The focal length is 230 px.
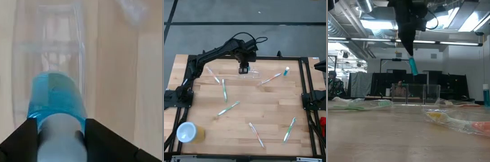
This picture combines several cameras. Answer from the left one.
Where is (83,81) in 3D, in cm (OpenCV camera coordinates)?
(0.1, 0.1, 29.7)

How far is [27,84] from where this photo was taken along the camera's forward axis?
0.969 feet

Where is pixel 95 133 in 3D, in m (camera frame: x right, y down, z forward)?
(0.005, 0.020, 0.089)

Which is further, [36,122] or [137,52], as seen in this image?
[137,52]

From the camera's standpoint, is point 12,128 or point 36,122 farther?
point 12,128

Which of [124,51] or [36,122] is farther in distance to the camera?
[124,51]

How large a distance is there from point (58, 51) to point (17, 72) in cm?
5.9

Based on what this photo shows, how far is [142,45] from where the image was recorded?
0.296 m

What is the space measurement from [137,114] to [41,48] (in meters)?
0.143

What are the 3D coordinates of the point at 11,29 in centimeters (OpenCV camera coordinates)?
(-9.0, -6.6, 29.2)

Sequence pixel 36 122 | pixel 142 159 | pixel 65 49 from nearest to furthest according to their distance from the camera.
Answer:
pixel 142 159 < pixel 36 122 < pixel 65 49

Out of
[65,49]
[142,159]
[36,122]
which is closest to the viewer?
[142,159]

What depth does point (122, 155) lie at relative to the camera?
0.236ft

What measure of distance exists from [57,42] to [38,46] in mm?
24

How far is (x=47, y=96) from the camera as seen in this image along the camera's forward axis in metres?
0.128

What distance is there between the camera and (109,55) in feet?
0.970

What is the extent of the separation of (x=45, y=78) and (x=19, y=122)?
159 mm

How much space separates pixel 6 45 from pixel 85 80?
0.111m

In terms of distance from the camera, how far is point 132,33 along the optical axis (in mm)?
295

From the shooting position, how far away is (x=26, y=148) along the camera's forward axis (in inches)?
2.79

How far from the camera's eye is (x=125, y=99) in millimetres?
298

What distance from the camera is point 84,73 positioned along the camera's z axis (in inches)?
11.66

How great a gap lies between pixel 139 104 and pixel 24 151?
24.5cm
